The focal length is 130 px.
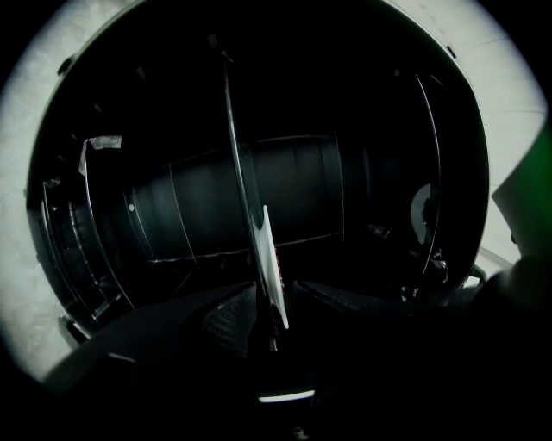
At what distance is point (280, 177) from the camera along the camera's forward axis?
1.034ft

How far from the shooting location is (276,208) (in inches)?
13.17

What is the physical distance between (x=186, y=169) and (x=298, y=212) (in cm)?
31.5

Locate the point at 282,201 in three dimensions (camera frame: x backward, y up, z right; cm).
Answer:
(-33.1, 4.8, 2.1)

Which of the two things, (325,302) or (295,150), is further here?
(295,150)

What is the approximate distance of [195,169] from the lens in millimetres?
289

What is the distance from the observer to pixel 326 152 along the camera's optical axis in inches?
12.02

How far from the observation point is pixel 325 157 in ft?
1.012

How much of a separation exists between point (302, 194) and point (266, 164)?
0.119 m

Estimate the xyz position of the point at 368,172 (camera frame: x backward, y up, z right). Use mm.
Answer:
(-320, 140, 275)

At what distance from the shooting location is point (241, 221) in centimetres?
33.4

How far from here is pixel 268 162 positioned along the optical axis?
0.996ft

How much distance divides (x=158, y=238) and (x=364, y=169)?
0.654m

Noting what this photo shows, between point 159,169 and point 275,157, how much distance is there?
32.1 centimetres

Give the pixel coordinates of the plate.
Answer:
(268, 257)

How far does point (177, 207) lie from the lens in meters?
0.309
